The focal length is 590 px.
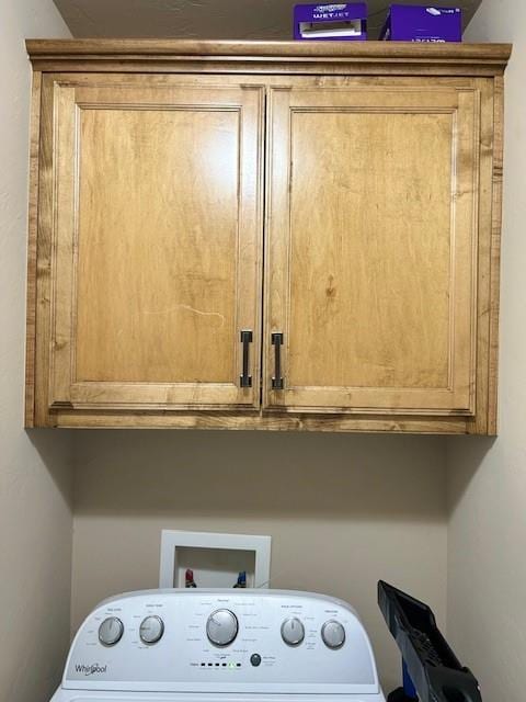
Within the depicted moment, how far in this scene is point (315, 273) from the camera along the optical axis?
1.28 m

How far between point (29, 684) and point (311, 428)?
2.78ft

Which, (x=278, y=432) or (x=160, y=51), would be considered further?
(x=278, y=432)

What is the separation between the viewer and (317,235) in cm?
128

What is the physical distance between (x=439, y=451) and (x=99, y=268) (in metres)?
1.03

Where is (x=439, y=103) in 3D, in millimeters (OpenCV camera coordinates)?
(382, -534, 1273)

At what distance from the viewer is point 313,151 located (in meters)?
1.28

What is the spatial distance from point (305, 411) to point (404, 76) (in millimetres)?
762

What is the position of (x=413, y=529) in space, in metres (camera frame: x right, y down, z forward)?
(0.42, 0.49, 1.63)

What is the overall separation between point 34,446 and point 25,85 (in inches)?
31.1

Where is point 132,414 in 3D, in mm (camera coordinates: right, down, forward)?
(-287, 138, 1291)

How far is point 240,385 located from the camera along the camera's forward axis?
128 centimetres

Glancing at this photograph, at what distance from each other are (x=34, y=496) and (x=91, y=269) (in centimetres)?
53

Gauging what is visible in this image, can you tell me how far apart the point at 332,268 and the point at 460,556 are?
2.69 ft

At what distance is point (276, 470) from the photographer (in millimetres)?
1647

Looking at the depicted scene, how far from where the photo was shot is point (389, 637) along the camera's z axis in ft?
5.29

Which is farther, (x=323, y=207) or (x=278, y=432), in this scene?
(x=278, y=432)

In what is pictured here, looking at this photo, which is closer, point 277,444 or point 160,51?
point 160,51

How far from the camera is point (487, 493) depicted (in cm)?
133

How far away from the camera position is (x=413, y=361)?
1.28 meters

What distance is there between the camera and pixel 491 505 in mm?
1298
